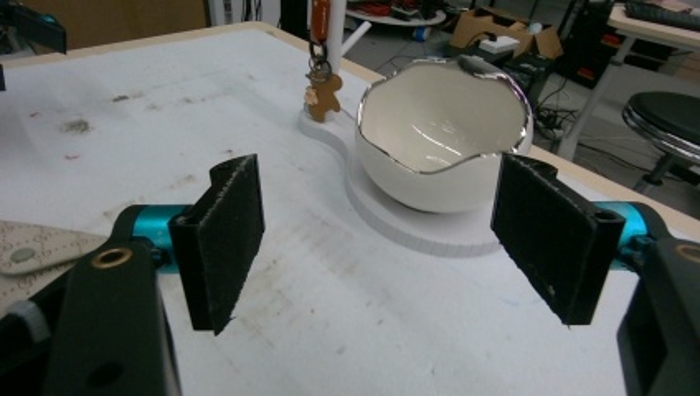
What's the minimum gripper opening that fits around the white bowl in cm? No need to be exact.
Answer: 12
